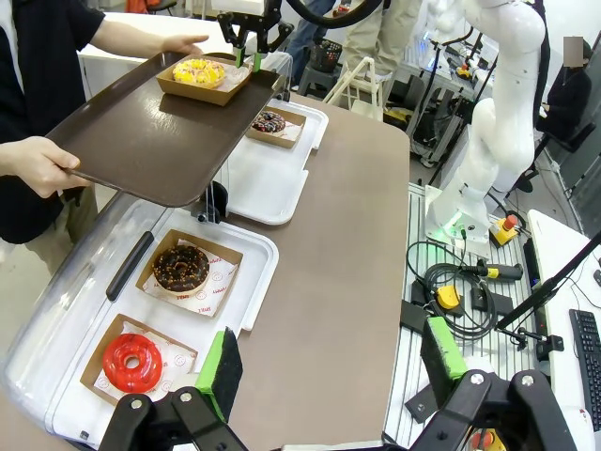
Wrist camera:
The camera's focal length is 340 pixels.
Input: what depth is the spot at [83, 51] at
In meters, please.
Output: ~1.110 meters
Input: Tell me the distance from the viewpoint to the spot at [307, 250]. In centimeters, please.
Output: ~65.2 centimeters
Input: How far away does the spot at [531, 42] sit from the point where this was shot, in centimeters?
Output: ~49.4 centimeters
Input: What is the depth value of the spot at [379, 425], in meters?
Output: ~0.464 meters
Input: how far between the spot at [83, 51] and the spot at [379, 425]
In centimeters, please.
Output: ~164.0 centimeters
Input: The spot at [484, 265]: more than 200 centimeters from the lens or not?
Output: No
